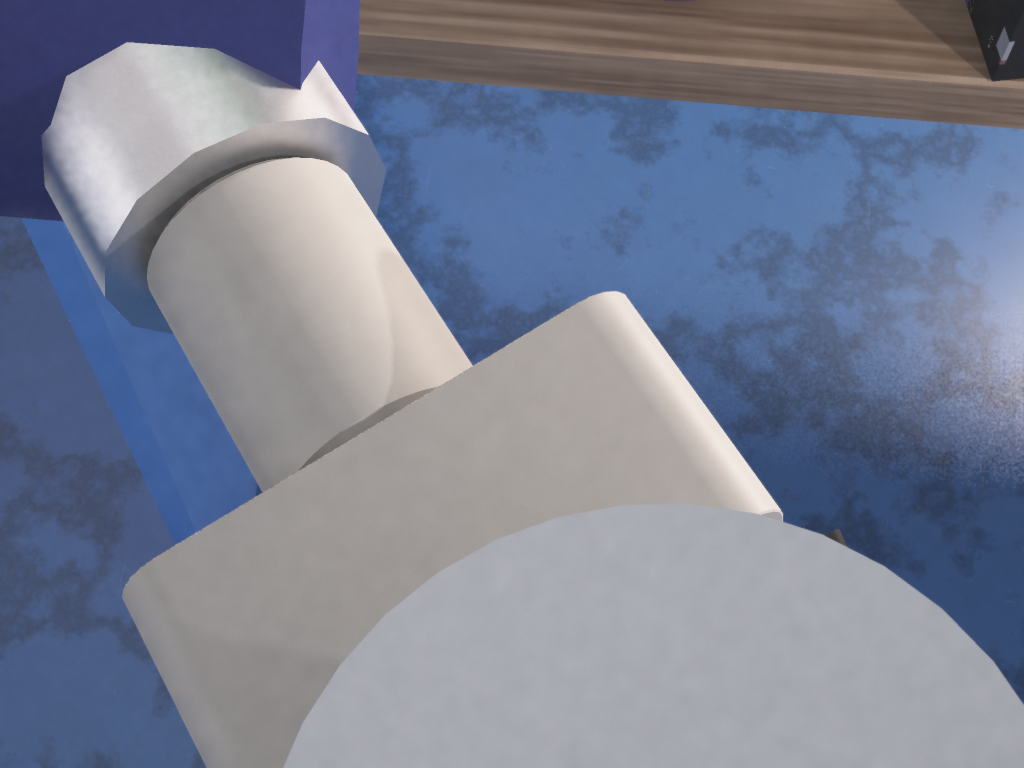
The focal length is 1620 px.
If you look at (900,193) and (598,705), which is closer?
(598,705)

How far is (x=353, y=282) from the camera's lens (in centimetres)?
35.6

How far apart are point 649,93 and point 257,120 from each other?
0.332 m

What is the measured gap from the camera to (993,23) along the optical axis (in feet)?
2.083

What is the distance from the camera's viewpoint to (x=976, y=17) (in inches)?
25.65

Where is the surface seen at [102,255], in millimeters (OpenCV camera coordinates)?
(-94, -30, 374)

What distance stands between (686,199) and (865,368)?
0.230 metres

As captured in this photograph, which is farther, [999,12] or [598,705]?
[999,12]

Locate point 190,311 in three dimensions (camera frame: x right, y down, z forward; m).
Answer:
(-0.072, -0.016, 0.366)

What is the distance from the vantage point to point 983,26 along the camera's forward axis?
0.645 meters

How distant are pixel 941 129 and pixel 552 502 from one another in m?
1.312

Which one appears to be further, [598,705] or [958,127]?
[958,127]

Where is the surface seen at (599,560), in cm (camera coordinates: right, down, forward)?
(1.0, 2.0, 18.5)

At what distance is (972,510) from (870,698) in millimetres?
1247

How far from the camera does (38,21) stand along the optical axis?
0.375 meters

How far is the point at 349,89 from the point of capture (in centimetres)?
45.7

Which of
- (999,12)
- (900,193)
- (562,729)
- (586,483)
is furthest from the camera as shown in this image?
(900,193)

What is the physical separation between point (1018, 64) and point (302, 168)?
1.204 ft

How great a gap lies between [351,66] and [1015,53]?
29.7 centimetres

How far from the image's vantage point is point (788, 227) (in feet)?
4.901

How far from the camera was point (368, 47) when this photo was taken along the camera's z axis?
0.660 m

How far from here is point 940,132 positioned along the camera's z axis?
154.4 cm

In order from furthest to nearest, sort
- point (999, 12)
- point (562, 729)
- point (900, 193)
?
point (900, 193) → point (999, 12) → point (562, 729)
